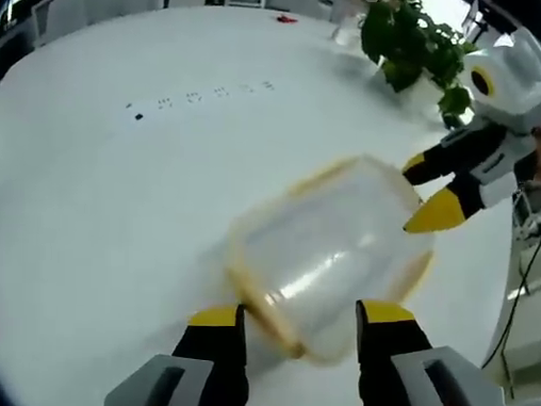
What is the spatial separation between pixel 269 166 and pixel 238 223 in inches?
3.11

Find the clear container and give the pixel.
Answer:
[327,252]

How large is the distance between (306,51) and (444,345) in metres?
0.656

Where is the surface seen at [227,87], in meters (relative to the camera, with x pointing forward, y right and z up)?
(0.307, -0.070, 0.172)

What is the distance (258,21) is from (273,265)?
0.700 metres

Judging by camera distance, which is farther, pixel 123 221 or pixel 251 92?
pixel 251 92

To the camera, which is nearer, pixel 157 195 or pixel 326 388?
pixel 326 388

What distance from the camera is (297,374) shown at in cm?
15.0

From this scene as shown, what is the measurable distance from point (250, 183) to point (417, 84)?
457mm

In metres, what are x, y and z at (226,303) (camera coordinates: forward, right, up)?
(0.170, -0.038, -0.081)

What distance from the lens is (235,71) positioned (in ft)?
1.107

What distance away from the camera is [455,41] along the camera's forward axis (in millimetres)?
283

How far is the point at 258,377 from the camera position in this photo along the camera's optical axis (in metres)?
0.143

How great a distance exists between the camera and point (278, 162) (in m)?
0.258

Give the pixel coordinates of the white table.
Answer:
(114, 177)

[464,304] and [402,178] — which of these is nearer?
[402,178]

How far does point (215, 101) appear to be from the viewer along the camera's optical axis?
0.933 ft

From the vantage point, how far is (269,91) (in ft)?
1.086

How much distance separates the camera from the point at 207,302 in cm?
16.6
